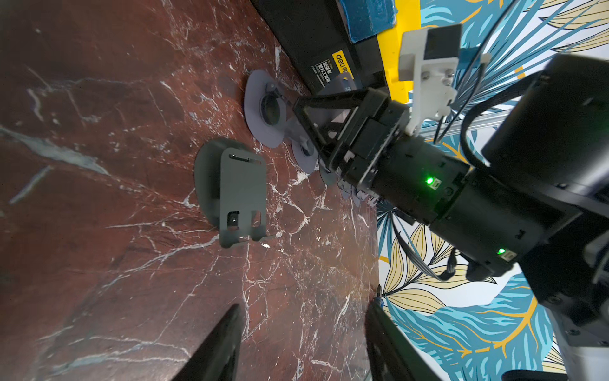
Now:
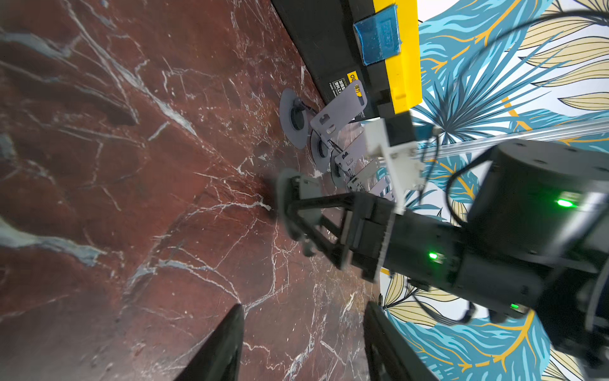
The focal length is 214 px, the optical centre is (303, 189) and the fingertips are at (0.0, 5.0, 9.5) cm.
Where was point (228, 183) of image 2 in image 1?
[170, 224]
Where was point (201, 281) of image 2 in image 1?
[135, 365]
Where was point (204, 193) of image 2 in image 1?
[129, 250]
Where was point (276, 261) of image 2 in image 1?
[249, 297]
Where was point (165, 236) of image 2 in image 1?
[63, 331]
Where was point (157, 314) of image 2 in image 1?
out of view
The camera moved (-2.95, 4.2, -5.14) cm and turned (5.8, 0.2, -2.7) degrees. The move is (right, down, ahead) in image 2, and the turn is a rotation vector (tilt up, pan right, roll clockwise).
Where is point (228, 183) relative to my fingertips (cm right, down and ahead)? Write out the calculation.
In image 1: (170, 224)
Lens distortion: small
Without the rotation = (170, 224) rotated by (-5.8, -0.2, 2.7) degrees = (164, 240)
Shift in x = 164 - 228 = -64 px
Pixels from centre = 164 - 303 = -139 px
Depth = (focal length × move right - pixels from centre × move ahead) / shift = (214 × (-2.95) - (-139) × (-5.14)) / (-64) = (-631.3 - 714.46) / (-64) = -1345.76 / (-64) = 21.0 cm
Right of the camera = (x - centre x) × depth / focal length = (228 - 303) × 21.0 / 214 = -7.4 cm
Down from the camera = (y - centre y) × depth / focal length = (183 - 189) × 21.0 / 214 = -0.6 cm
Offset = (right, down, depth) - fingertips = (-7.4, -0.6, 21.0) - (0.0, 5.0, 9.5) = (-7.4, -5.6, 11.5) cm
Between the fingers? no
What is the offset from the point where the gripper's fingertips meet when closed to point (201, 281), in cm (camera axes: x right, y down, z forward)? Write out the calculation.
In image 1: (135, 365)
Lens distortion: small
Without the rotation = (135, 365) rotated by (-5.8, -0.2, 2.7) degrees = (108, 396)
Shift in y = 396 - 281 = 115 px
Pixels from centre = 396 - 189 = 207 px
Depth = (focal length × move down - pixels from centre × move ahead) / shift = (214 × 4.2 - 207 × (-5.14)) / 115 = (898.8 - (-1063.98)) / 115 = 1962.78 / 115 = 17.1 cm
Right of the camera ≈ -8.2 cm
Down from the camera ≈ 6.9 cm
Offset = (right, down, depth) - fingertips = (-8.2, 6.9, 17.1) - (0.0, 5.0, 9.5) = (-8.2, 1.9, 7.6) cm
Between the fingers? no
